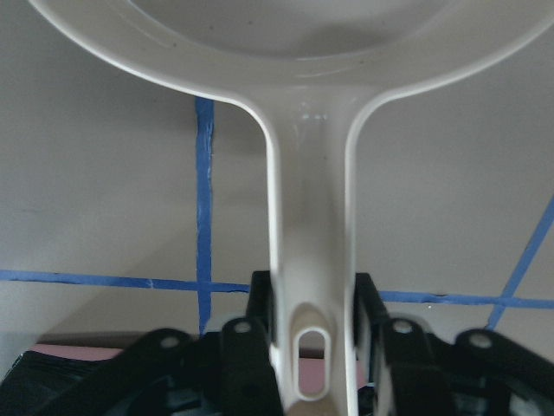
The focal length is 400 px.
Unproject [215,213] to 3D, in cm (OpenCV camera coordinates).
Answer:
(-4.2, 0.4, 25.7)

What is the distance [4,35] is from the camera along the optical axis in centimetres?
20.2

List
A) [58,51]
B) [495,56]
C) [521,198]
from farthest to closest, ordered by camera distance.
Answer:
[521,198], [58,51], [495,56]

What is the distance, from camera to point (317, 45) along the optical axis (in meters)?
0.186

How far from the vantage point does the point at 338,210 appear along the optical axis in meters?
0.149

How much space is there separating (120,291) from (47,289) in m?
0.051

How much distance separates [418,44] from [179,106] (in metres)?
0.128

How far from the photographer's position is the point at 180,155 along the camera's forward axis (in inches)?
9.39

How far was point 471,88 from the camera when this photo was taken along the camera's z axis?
0.229 m

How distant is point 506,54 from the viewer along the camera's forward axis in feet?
0.450

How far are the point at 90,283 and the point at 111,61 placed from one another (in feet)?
0.637

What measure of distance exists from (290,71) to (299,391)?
0.128 metres

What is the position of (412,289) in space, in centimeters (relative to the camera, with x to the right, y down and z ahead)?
(9.6, 6.0, 29.2)

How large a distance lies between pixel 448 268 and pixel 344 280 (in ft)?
0.553

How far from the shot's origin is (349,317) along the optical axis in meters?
0.147

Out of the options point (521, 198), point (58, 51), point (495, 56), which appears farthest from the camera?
point (521, 198)

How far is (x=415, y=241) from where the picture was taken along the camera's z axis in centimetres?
27.4

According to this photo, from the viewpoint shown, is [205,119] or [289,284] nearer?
[289,284]

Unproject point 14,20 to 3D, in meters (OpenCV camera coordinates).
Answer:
(-0.134, -0.094, 0.200)

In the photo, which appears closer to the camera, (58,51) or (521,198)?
(58,51)

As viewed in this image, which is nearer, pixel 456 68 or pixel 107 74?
pixel 456 68

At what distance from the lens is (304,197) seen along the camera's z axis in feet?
0.489

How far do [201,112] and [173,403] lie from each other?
164 millimetres
